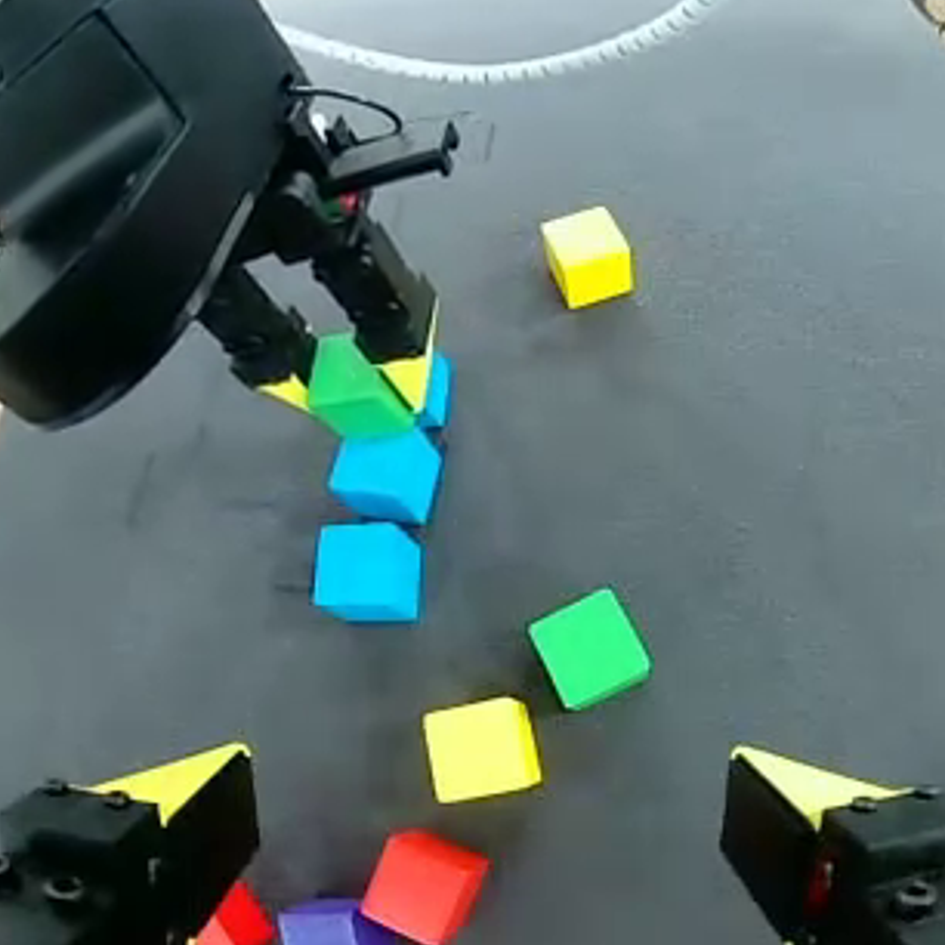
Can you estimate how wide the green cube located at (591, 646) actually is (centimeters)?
3.0 cm
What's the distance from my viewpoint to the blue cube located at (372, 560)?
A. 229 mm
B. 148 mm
A
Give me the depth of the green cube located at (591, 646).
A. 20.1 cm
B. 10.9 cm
A
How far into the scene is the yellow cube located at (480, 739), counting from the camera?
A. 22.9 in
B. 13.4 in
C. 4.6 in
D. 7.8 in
D
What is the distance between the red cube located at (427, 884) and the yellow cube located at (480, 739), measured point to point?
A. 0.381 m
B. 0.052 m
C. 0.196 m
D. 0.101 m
B
